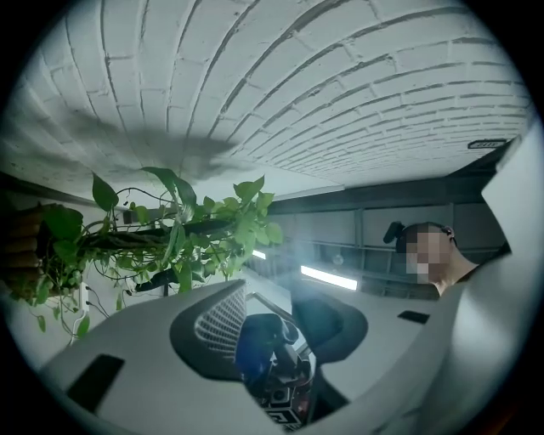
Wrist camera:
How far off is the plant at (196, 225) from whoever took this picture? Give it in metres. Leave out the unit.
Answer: 0.7
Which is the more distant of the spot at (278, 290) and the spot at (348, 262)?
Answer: spot at (278, 290)
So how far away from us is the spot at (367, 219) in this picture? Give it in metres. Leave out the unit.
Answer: 1.7
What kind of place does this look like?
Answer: It looks like an indoor room with bright strip lighting.
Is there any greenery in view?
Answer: Yes, there is a leafy green plant on the left side.
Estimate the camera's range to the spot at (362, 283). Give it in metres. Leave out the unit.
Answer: 2.1
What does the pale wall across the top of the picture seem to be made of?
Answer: It seems to be made of bricks painted white.
